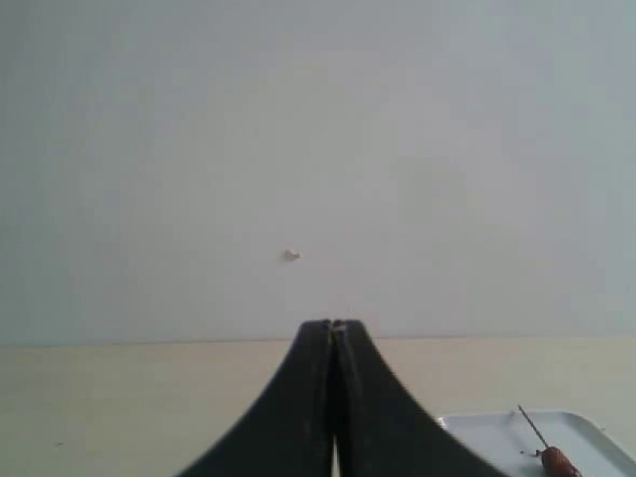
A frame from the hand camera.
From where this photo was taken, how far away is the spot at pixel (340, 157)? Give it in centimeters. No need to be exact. 69
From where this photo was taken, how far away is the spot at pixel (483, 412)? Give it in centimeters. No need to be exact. 61
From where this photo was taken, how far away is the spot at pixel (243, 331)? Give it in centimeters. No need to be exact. 73
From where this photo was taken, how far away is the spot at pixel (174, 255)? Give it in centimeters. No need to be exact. 68
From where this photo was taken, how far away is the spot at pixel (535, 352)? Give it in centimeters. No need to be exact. 78
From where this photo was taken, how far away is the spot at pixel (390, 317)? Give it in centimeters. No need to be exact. 77
